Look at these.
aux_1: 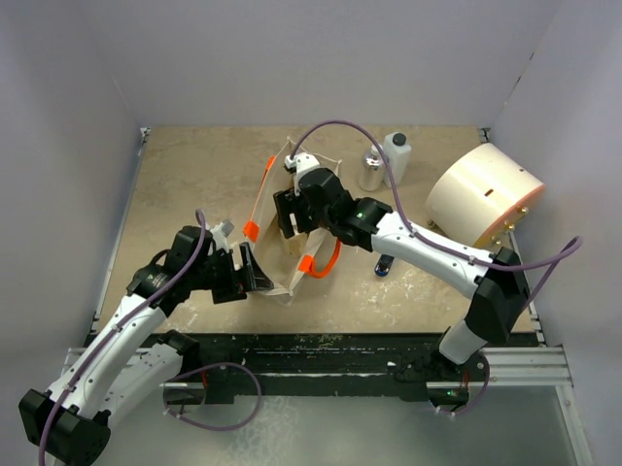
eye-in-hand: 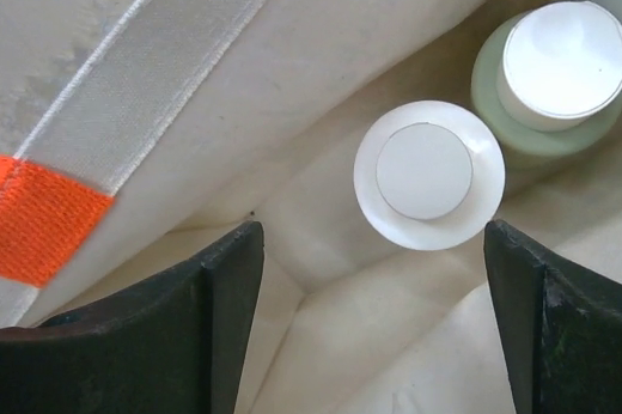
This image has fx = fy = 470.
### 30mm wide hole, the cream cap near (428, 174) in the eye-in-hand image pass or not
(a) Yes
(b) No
(b)

